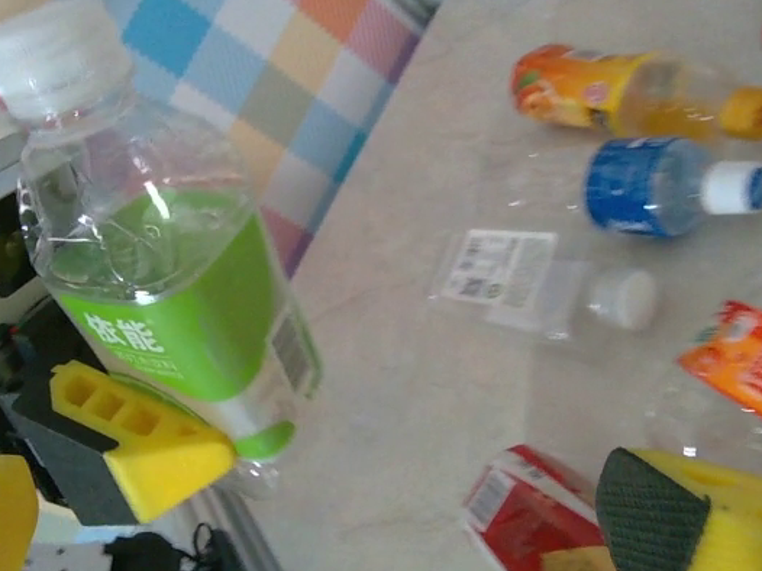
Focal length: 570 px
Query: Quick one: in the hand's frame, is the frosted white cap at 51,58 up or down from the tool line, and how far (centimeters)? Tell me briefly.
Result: Just 5.8cm up.
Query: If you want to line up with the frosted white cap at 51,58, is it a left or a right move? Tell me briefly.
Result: Left!
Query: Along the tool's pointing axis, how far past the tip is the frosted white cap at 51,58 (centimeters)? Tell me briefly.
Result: Still 7.0cm.
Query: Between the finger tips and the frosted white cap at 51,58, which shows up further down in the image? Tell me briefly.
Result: The finger tips are further down in the image.
